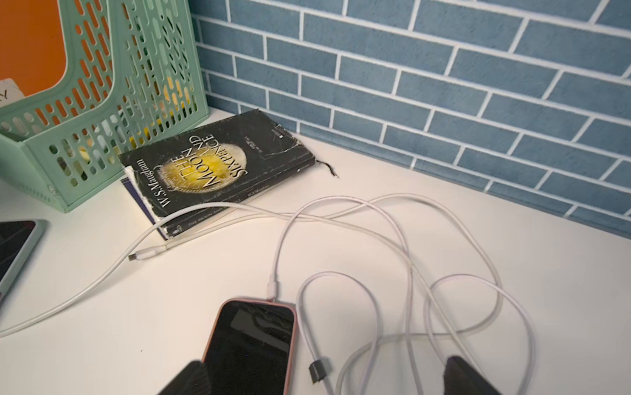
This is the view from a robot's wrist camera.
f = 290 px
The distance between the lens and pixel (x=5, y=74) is 35.1 cm.
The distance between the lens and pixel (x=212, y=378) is 23.3 cm.
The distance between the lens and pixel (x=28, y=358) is 24.0 cm.
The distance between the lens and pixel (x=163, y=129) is 45.0 cm.
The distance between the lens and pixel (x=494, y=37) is 34.5 cm.
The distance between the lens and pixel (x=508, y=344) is 28.2 cm.
